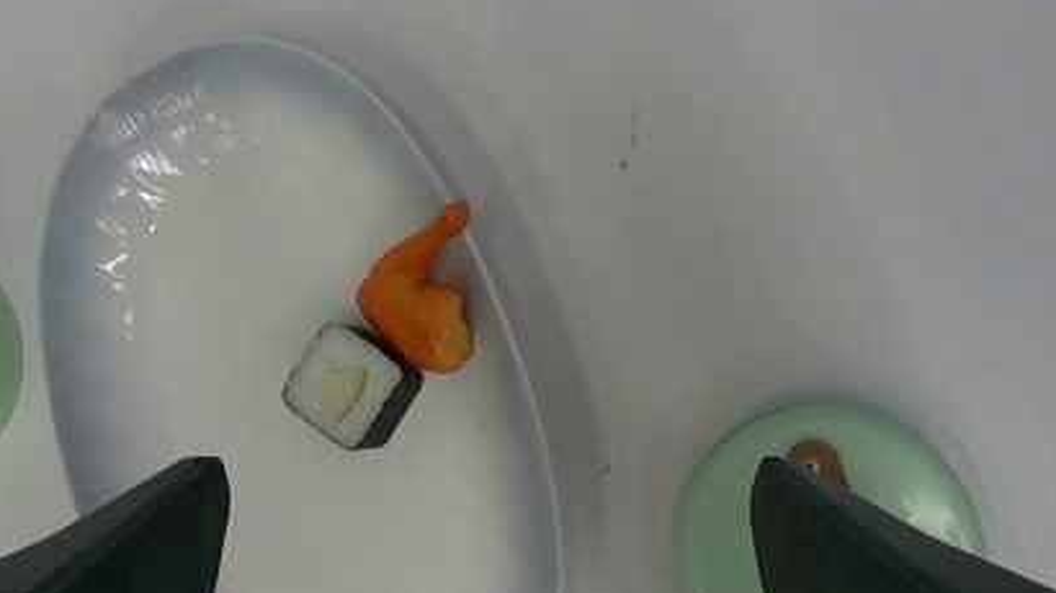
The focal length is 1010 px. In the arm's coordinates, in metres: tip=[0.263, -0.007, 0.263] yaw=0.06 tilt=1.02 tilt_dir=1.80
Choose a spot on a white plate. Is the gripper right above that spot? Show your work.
White plate: at (179, 212)
Spot straight below the gripper: (658, 480)
Error right in the image ~ -0.200 m
Error up in the image ~ 0.115 m
Image right, in the arm's axes = (cos(yaw), sin(yaw)) = (cos(0.06), sin(0.06)) = (0.998, 0.060)
Image up, in the arm's axes = (-sin(yaw), cos(yaw)) = (-0.060, 0.998)
Move = error right * image right + error up * image up = -0.200 * (0.998, 0.060) + 0.115 * (-0.060, 0.998) = (-0.206, 0.103) m
Goal = tip + move = (0.263, -0.007) + (-0.206, 0.103) = (0.057, 0.096) m
Distance to move = sqrt((-0.206)**2 + 0.103**2) = 0.230 m
Lined up (within 0.02 m)? 0.230 >= 0.02, so no
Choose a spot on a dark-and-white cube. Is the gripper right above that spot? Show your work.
Dark-and-white cube: at (351, 385)
Spot straight below the gripper: (658, 480)
Error right in the image ~ -0.114 m
Error up in the image ~ 0.037 m
Image right, in the arm's axes = (cos(yaw), sin(yaw)) = (cos(0.06), sin(0.06)) = (0.998, 0.060)
Image up, in the arm's axes = (-sin(yaw), cos(yaw)) = (-0.060, 0.998)
Move = error right * image right + error up * image up = -0.114 * (0.998, 0.060) + 0.037 * (-0.060, 0.998) = (-0.116, 0.030) m
Goal = tip + move = (0.263, -0.007) + (-0.116, 0.030) = (0.147, 0.023) m
Distance to move = sqrt((-0.116)**2 + 0.030**2) = 0.120 m
Lined up (within 0.02 m)? 0.120 >= 0.02, so no
